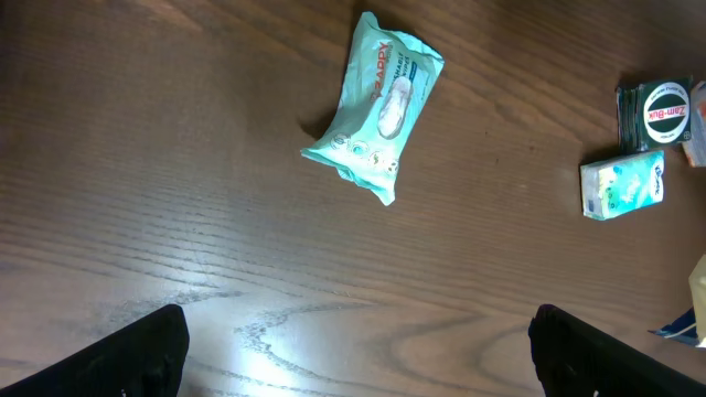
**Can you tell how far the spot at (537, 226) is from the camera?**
34.5 cm

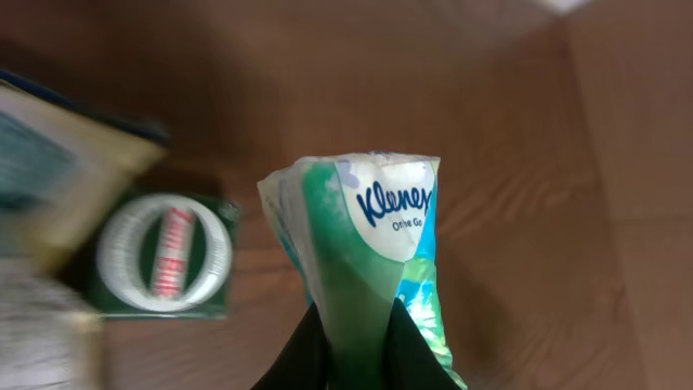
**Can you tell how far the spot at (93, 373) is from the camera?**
16.4 cm

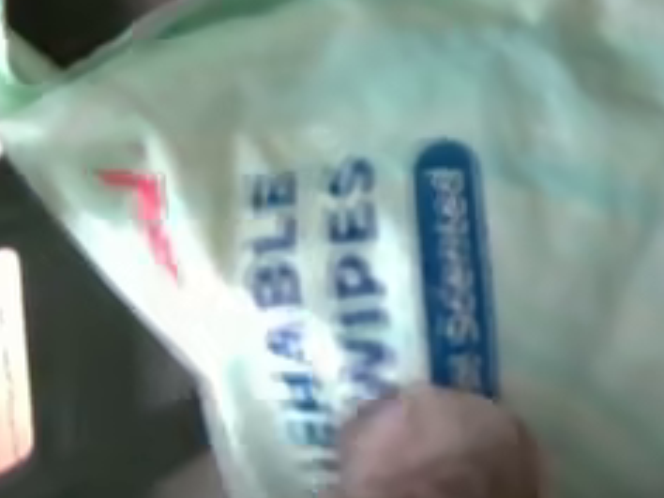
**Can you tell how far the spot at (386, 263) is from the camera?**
6.5 cm

